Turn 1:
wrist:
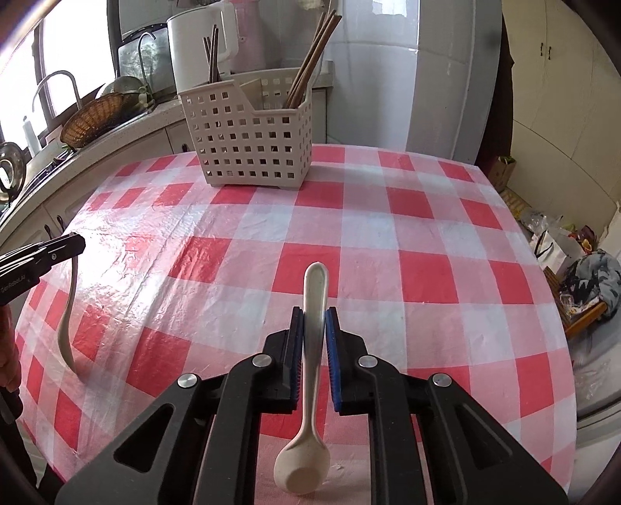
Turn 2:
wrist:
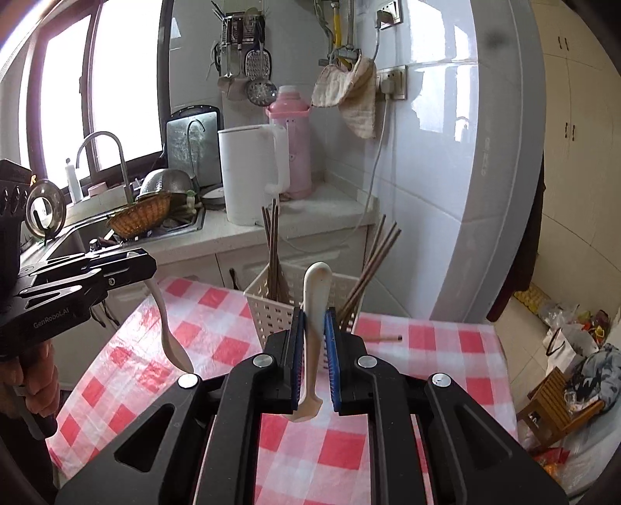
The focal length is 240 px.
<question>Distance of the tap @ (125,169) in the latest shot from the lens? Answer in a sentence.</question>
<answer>That's 71 centimeters.</answer>
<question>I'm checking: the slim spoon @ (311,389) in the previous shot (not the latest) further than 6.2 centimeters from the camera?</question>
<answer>Yes</answer>
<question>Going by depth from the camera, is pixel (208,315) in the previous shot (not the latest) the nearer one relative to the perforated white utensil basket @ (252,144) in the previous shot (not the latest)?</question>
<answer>Yes</answer>
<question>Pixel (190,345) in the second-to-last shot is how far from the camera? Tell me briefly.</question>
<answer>17 centimeters, roughly.</answer>
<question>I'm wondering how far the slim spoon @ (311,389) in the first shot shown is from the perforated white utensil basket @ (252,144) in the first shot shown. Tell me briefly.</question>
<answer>Roughly 25 centimeters in a straight line.</answer>
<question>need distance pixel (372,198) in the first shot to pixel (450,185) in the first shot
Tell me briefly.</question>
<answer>Around 14 centimeters, point to point.</answer>
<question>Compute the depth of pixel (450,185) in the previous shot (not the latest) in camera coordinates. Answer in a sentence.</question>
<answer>Its depth is about 31 centimeters.</answer>
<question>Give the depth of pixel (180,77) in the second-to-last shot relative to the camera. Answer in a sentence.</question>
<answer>That's 40 centimeters.</answer>
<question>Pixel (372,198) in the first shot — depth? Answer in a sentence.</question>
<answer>The depth is 28 centimeters.</answer>
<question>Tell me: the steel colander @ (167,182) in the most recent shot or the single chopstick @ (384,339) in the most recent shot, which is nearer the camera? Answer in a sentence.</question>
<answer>It's the single chopstick.</answer>
